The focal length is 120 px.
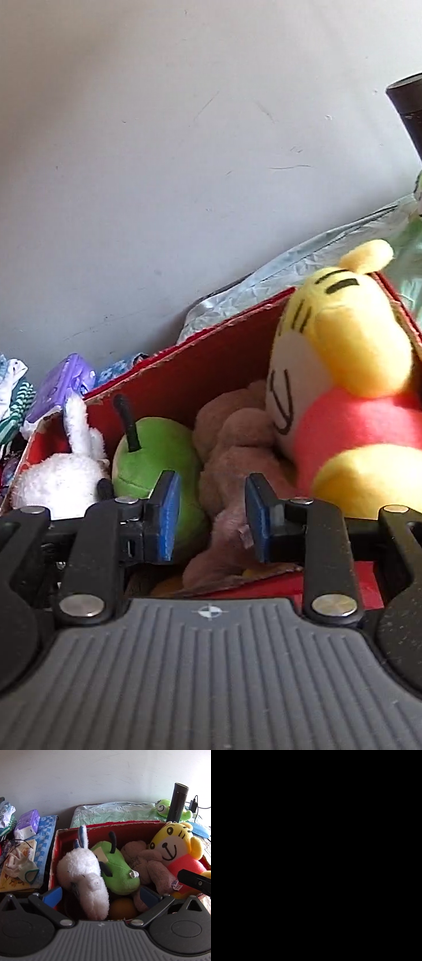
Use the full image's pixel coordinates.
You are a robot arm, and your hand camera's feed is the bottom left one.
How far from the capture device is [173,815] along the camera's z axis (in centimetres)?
43.0

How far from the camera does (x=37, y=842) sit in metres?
0.425

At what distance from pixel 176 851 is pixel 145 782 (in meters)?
0.536

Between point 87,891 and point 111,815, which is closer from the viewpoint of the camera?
point 87,891

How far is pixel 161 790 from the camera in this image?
591 millimetres

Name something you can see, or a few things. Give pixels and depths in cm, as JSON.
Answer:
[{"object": "orange ball", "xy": [122, 908], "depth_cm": 20.3}, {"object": "red cardboard box", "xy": [72, 834], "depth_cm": 24.8}, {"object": "yellow tiger plush", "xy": [175, 849], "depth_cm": 21.0}, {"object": "blue checked cloth", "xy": [45, 837], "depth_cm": 44.3}, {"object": "purple tissue pack", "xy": [28, 823], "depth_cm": 41.4}, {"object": "nubbly brown bear plush", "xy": [145, 863], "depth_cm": 22.5}]

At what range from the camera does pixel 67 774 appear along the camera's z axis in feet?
1.616

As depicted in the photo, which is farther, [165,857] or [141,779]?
[141,779]

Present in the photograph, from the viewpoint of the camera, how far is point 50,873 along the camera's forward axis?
0.540ft

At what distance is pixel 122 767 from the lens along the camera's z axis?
493mm

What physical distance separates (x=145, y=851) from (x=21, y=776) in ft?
2.303

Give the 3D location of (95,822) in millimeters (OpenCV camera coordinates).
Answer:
(-42, -139, 493)

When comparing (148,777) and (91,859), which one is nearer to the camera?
(91,859)

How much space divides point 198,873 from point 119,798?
22.82 inches

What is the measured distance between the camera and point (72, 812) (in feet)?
2.152

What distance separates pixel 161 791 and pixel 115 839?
605mm

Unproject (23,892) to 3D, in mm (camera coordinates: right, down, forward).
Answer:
(-250, 111, 293)

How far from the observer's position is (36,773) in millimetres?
445
